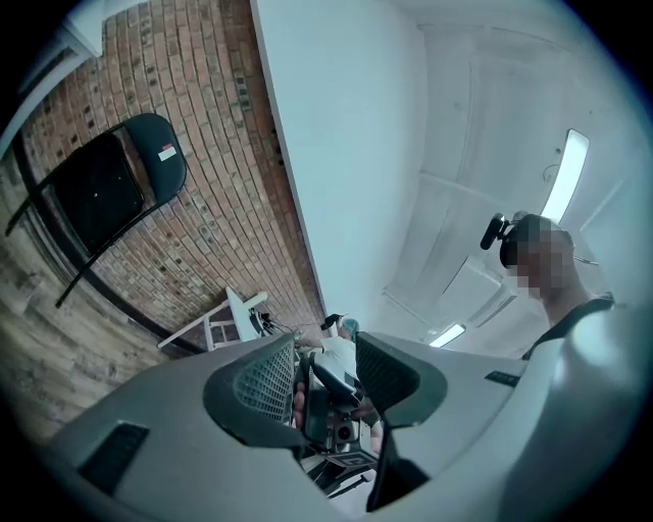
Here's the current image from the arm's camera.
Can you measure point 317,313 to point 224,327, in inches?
I get 51.5 in.

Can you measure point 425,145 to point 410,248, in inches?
I get 59.0 in.

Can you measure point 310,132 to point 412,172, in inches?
I get 52.6 in.

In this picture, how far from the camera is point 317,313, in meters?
I'd estimate 1.991 m.

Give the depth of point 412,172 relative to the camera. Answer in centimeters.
That's 145.9 cm.

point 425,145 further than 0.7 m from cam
yep

